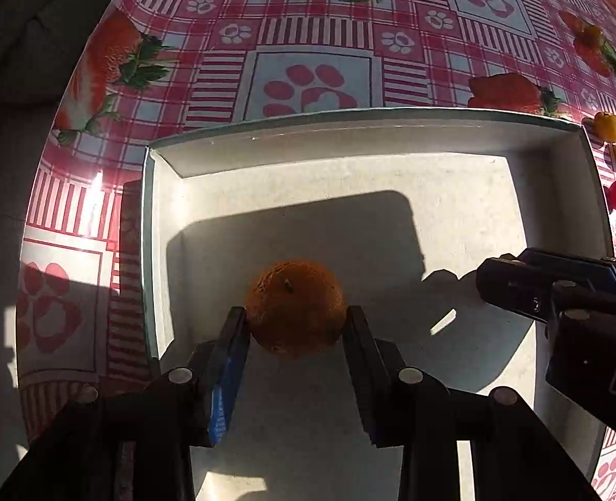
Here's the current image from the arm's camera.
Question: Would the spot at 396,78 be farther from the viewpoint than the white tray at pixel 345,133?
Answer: yep

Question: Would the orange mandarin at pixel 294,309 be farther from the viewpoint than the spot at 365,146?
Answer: nope

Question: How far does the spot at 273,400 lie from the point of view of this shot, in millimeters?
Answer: 133 millimeters or so.

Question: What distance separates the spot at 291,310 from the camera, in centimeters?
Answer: Close to 10.6 centimeters.

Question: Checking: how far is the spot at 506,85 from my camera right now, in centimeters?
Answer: I'd say 14.9 centimeters.

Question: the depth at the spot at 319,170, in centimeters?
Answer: The spot at 319,170 sits about 14.4 centimeters away.

